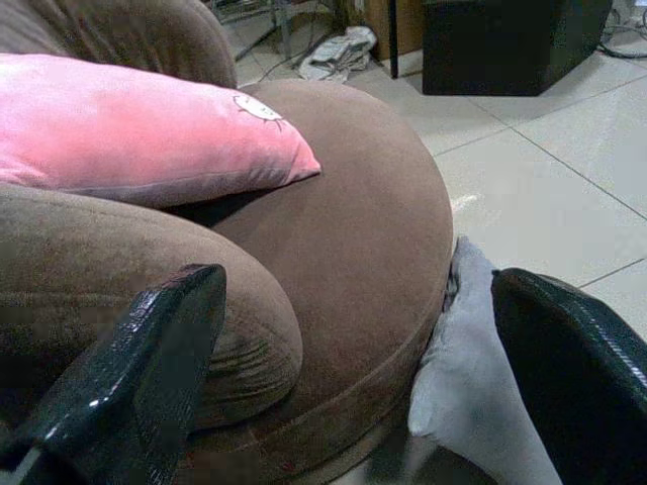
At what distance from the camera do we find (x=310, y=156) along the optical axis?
0.594m

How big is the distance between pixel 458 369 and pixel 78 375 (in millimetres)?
448

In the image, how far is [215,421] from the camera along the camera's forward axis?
396mm

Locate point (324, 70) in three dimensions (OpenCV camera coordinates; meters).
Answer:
(-0.012, -0.699, 1.668)

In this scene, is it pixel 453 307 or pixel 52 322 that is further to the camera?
pixel 453 307

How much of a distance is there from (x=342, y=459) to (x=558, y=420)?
586 millimetres

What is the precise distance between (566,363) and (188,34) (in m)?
0.879

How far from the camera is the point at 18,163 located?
0.365m

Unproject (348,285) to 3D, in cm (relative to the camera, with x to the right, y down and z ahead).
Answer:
(2.5, 5.0, 48.8)

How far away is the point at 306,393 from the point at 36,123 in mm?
374

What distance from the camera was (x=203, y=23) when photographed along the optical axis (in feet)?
2.635

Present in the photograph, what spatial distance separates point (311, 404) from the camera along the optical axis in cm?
43.9

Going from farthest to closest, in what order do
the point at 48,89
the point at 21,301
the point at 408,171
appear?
1. the point at 408,171
2. the point at 48,89
3. the point at 21,301

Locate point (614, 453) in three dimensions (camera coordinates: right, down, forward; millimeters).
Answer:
(43, 31, 62)

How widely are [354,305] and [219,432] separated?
0.637 ft

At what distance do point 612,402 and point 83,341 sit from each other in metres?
0.261

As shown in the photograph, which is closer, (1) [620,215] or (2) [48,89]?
(2) [48,89]

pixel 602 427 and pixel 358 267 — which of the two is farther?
pixel 358 267

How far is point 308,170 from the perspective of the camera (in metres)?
0.586

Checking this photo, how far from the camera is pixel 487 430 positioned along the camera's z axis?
0.455 meters

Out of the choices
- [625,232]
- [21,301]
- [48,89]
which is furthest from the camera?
[625,232]

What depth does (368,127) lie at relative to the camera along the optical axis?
68.2cm

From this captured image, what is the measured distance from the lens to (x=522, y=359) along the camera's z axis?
0.293ft
